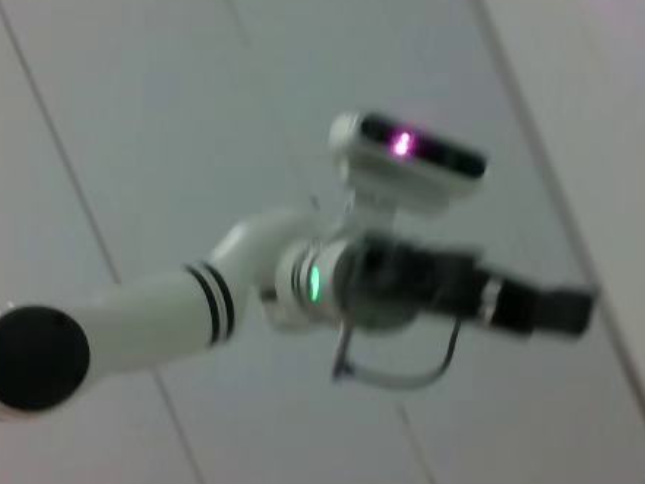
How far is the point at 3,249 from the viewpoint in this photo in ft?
5.037

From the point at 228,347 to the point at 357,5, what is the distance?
0.632 m

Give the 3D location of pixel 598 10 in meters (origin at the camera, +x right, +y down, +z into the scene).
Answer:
(0.321, -0.269, 1.039)

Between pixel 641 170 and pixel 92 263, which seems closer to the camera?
pixel 641 170

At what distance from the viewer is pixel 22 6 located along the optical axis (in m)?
1.517

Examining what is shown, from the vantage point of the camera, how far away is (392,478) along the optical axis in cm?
157.2

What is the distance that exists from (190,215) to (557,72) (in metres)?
0.659

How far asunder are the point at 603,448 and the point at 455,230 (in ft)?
1.507

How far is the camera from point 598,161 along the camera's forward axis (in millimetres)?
1234

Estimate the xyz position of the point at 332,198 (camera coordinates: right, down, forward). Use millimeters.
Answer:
(18, -76, 1530)

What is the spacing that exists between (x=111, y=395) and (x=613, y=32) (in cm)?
101.8

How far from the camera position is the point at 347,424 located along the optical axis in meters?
1.567

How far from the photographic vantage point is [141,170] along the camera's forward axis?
1530mm

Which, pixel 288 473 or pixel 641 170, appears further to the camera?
pixel 288 473

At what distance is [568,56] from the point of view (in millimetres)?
1180

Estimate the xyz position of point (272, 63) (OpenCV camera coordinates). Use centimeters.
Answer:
(-8.5, -30.7, 152.0)

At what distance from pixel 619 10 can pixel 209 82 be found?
0.746m

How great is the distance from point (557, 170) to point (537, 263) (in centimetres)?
17.9

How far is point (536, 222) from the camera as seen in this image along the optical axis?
1513mm

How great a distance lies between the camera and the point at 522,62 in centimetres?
136.6

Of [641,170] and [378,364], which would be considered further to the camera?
[378,364]
